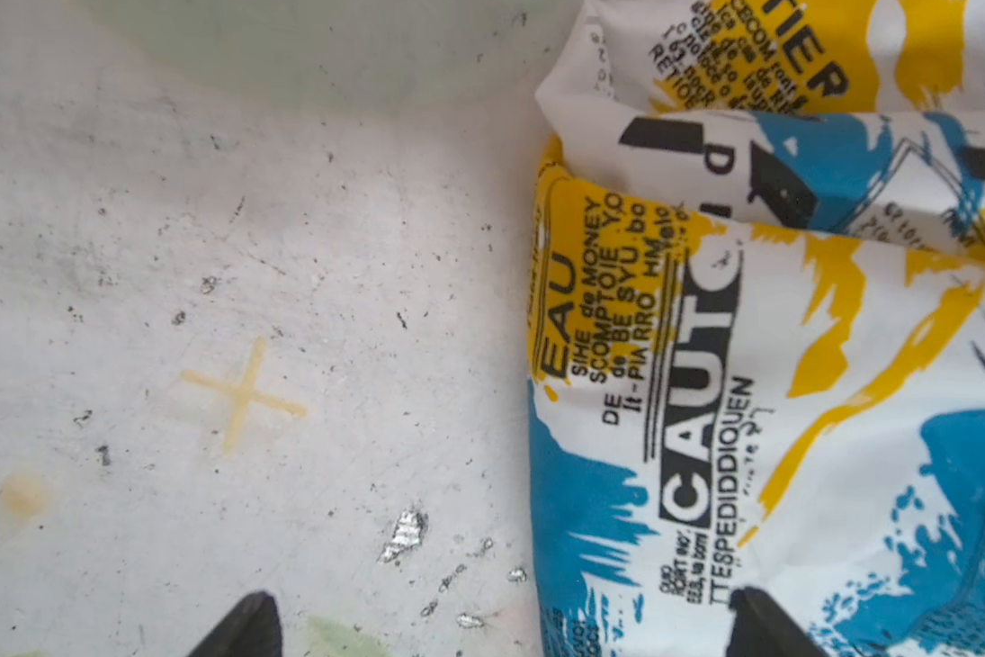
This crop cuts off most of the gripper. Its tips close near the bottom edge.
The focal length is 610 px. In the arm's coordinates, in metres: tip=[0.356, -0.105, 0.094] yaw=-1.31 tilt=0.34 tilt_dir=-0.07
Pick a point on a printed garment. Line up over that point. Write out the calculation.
Printed garment: pixel (976, 465)
Spot straight below the gripper: (469, 431)
Gap right in the image ≈ 0.103 m
Gap up in the image ≈ 0.011 m, after correcting for the viewing angle (in raw pixels, the point is below the landing spot)
Image right, in the arm's axes = (cos(yaw), sin(yaw)) = (cos(-1.31), sin(-1.31)) = (0.258, -0.966)
Image up, in the arm's axes = (-sin(yaw), cos(yaw)) = (0.966, 0.258)
Move = gap right × image right + gap up × image up = 0.103 × (0.258, -0.966) + 0.011 × (0.966, 0.258) = (0.037, -0.097) m
Goal = tip + move = (0.356, -0.105) + (0.037, -0.097) = (0.393, -0.202) m
Distance to move = √(0.037² + (-0.097)²) = 0.104 m
Lined up before the move (within 0.02 m)? 0.104 ≥ 0.02, so no
